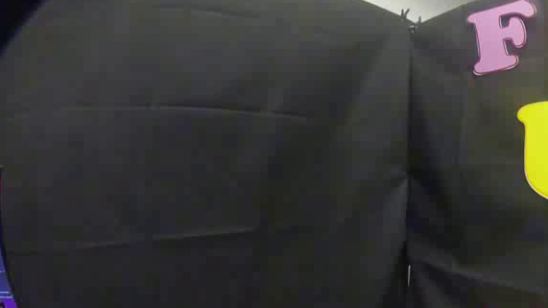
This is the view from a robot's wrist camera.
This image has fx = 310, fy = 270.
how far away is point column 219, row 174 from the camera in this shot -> 75.1 centimeters.
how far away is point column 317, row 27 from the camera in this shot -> 91.1 centimeters.
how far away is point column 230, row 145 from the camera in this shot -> 77.1 centimeters.
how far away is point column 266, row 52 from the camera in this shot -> 83.9 centimeters.
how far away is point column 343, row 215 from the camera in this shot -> 86.6 centimeters.
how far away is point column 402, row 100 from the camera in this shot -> 101.9 centimeters.
